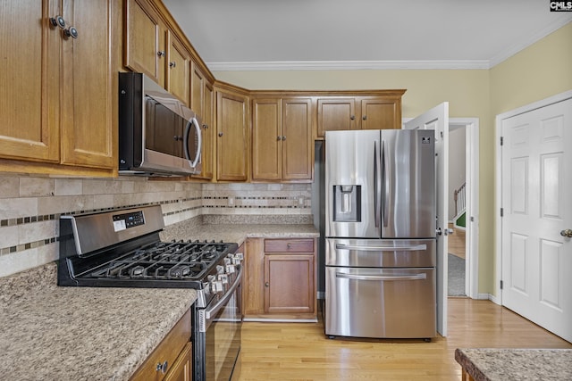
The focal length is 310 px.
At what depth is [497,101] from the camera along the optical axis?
3422mm

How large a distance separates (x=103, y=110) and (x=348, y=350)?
2384 mm

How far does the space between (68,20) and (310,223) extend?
9.38 ft

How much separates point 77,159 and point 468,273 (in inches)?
154

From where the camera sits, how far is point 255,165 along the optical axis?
10.6ft

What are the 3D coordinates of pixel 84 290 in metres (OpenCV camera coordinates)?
(-0.83, 0.41, 1.28)

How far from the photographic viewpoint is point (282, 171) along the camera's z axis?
3.22 meters

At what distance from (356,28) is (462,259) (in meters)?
4.54

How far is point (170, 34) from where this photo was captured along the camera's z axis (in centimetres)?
189

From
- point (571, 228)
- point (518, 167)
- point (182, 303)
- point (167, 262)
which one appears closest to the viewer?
point (182, 303)

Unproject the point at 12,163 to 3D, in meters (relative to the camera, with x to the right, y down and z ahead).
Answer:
(-0.71, -0.07, 0.81)

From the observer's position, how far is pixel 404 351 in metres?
2.50

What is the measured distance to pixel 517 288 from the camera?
3154mm

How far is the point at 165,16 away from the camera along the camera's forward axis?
5.90ft

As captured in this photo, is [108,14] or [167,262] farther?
[167,262]

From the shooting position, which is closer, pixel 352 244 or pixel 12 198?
pixel 12 198

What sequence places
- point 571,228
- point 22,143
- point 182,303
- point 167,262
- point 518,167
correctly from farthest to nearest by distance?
point 518,167 → point 571,228 → point 167,262 → point 182,303 → point 22,143

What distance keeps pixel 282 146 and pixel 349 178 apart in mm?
878

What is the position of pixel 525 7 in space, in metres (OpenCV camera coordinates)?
(1.89, -1.45, 2.46)

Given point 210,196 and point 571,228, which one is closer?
point 571,228

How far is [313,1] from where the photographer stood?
234cm

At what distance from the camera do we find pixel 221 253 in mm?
1792

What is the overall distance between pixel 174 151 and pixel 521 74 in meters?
3.39
